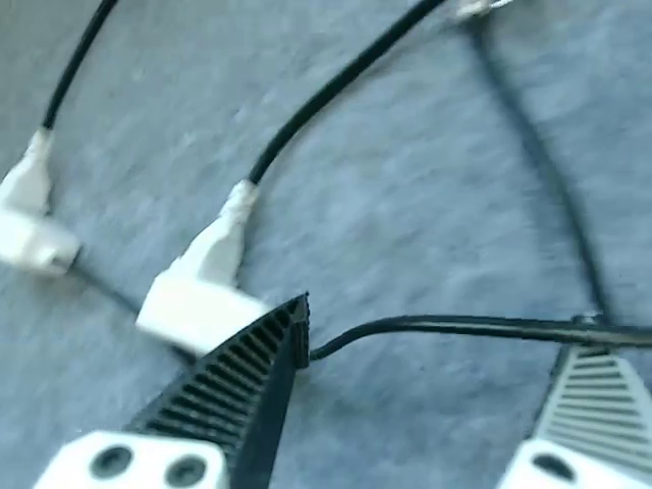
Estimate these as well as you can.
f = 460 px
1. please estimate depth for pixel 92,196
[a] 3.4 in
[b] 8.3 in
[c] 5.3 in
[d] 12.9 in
b
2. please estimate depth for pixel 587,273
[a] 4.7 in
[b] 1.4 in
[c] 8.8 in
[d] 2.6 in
a
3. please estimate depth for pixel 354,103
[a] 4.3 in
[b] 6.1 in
b
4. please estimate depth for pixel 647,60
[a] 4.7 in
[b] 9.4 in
a
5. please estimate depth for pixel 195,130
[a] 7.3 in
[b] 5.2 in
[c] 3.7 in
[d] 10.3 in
a
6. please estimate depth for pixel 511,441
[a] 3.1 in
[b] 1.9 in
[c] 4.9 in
c
